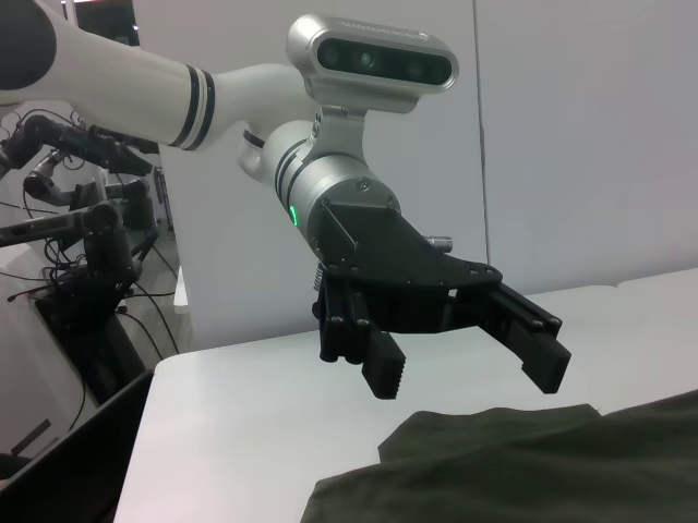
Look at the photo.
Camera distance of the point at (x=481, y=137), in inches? 34 inches.
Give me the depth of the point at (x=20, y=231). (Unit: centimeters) 155 centimeters.
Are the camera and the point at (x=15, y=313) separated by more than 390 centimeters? No.
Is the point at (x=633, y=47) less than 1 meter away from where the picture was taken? Yes.
